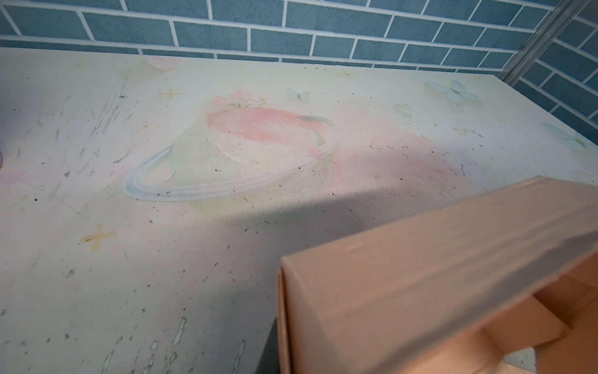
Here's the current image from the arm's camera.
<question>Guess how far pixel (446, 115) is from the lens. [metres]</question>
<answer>It's roughly 0.393 metres from the lens.</answer>
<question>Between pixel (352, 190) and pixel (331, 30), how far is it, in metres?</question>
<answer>Best guess: 0.342 metres.</answer>
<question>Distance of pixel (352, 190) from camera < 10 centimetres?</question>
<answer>No</answer>
